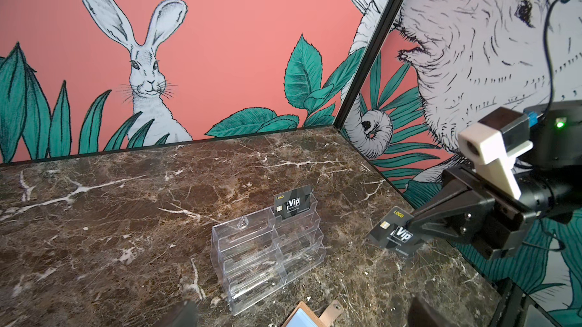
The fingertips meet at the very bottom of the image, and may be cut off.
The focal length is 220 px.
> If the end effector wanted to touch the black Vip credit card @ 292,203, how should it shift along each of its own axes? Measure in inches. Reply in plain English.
Measured from the fingertips in the tool frame, the black Vip credit card @ 292,203 lies 0.7 inches to the left, 4.9 inches down and 11.6 inches forward.
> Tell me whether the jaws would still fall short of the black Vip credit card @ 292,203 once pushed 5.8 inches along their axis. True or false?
True
